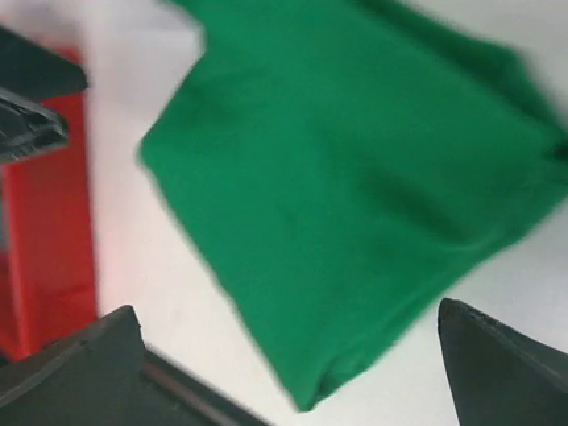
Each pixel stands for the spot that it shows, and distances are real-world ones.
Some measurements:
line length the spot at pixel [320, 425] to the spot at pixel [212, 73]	0.236 metres
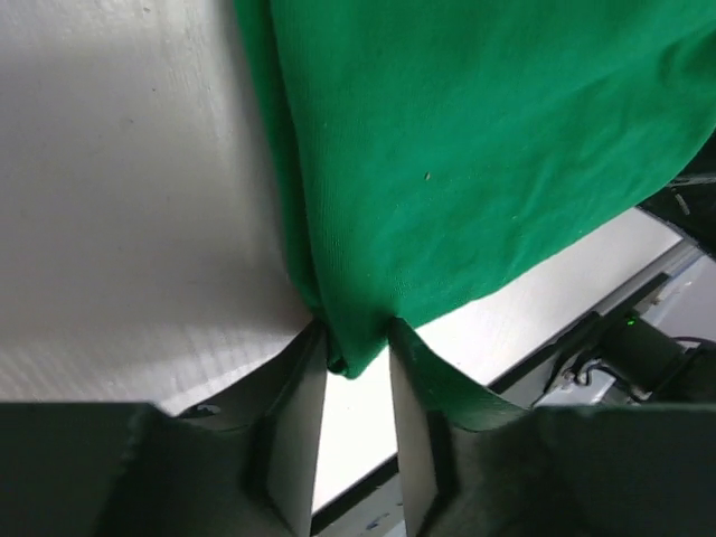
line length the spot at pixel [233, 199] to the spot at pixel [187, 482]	0.075 metres
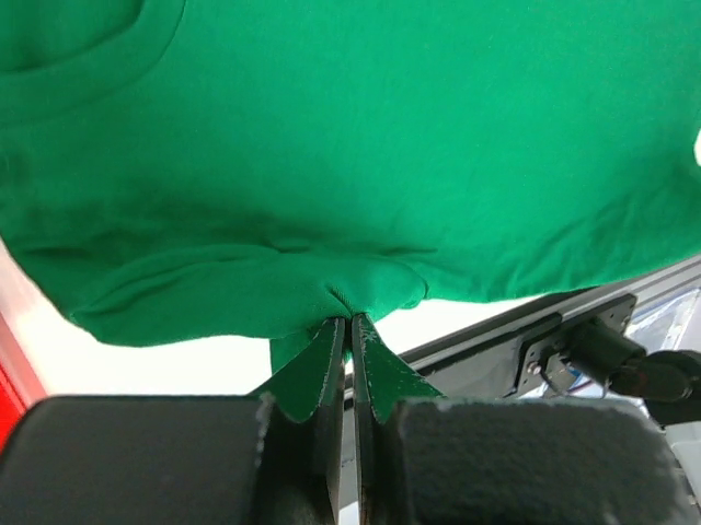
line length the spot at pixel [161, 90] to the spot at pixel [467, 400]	0.199 metres
